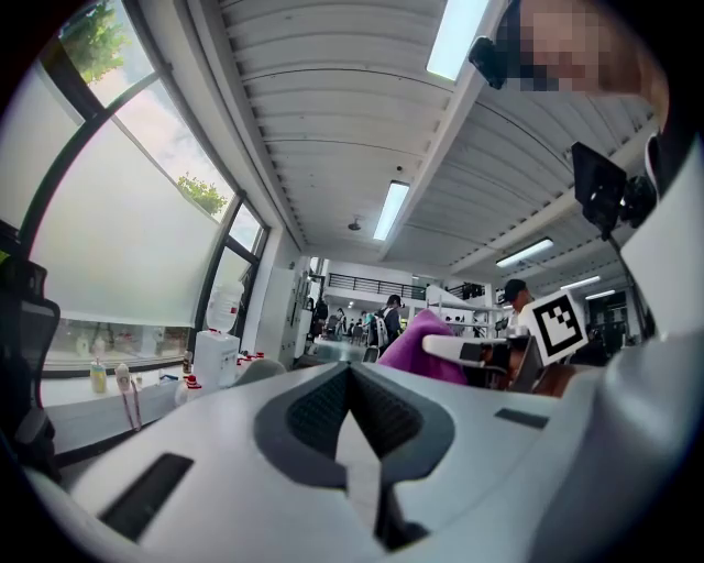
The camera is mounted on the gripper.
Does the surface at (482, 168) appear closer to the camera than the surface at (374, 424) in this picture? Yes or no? No.
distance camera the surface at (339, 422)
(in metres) 0.09
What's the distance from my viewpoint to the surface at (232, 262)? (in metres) 2.05
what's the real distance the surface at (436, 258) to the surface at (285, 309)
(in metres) 3.50
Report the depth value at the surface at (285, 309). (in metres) 2.44
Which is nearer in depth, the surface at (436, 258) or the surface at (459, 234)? surface at (459, 234)
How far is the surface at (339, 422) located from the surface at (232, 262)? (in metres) 2.59
